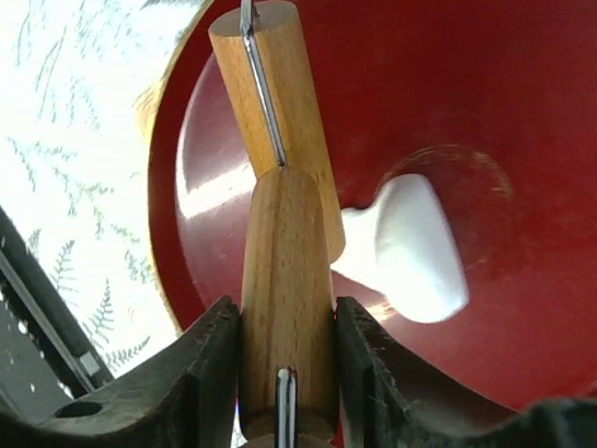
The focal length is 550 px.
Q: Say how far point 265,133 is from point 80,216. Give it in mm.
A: About 166 millimetres, straight-line.
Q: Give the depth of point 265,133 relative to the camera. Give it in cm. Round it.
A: I'd say 18 centimetres.
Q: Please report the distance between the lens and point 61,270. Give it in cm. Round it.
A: About 31 centimetres from the camera.
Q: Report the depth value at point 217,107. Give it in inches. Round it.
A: About 11 inches.
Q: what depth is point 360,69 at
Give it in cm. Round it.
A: 27 centimetres.
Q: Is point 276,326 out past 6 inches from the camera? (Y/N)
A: N.
